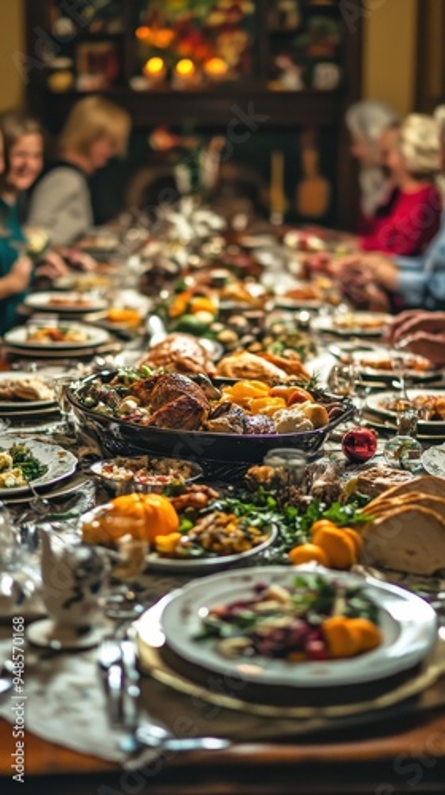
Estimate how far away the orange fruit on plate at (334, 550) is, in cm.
161.1
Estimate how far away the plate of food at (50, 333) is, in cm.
332.8
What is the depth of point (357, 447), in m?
2.15
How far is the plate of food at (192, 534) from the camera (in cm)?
163.8
